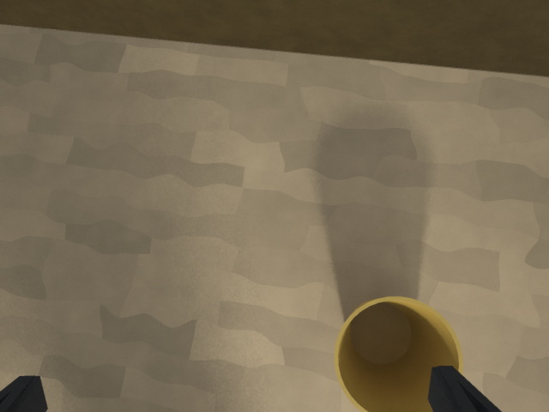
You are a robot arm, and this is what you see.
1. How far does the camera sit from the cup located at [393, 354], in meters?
0.429 meters
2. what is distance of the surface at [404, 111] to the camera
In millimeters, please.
455 millimeters
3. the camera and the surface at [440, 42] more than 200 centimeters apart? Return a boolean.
false
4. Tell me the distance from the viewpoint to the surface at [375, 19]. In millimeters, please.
830 millimeters
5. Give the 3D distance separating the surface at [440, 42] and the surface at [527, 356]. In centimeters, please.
66.0 centimeters
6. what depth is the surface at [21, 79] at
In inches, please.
20.2 inches
